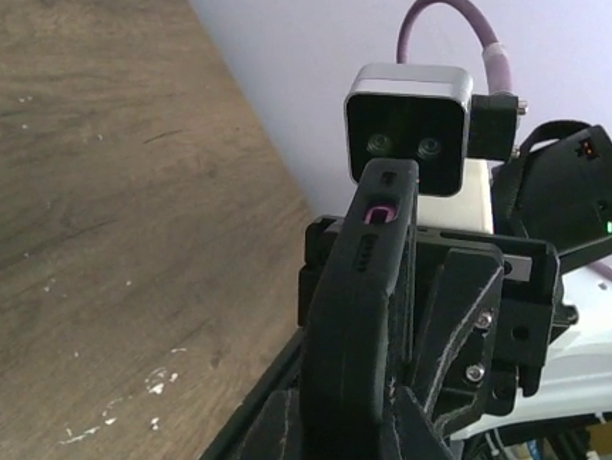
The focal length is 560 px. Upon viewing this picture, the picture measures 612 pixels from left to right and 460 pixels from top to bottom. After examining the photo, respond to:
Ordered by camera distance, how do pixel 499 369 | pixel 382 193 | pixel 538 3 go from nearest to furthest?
pixel 382 193 < pixel 499 369 < pixel 538 3

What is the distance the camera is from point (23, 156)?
425 millimetres

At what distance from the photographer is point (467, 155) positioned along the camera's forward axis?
19.9 cm

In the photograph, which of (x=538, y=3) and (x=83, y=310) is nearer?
(x=83, y=310)

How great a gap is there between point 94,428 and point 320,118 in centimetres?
51.2

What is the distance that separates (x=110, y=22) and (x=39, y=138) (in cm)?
19.5

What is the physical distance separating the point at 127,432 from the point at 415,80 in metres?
0.329

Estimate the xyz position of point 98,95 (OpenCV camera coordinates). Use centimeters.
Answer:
(-19.1, -12.4, 52.0)

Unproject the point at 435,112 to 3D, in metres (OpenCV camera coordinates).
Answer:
(0.043, -0.039, 0.184)

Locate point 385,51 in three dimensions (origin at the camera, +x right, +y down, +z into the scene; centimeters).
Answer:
(10.4, -23.2, 71.5)

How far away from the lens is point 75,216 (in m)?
0.442

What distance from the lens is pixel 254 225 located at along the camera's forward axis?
0.638 metres

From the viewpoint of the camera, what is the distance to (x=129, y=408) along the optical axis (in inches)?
16.11

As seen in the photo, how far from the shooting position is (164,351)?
457 millimetres

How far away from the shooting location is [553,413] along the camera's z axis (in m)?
0.450

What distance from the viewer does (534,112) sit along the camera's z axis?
67.5 cm

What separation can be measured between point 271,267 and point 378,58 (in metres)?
0.311

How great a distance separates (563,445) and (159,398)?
3.697 ft

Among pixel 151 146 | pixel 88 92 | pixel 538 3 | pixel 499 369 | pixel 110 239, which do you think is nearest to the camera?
pixel 499 369

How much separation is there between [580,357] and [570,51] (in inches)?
15.23

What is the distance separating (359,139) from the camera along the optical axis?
200 millimetres

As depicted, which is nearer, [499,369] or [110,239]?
[499,369]

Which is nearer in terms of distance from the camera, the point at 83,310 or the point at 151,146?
the point at 83,310
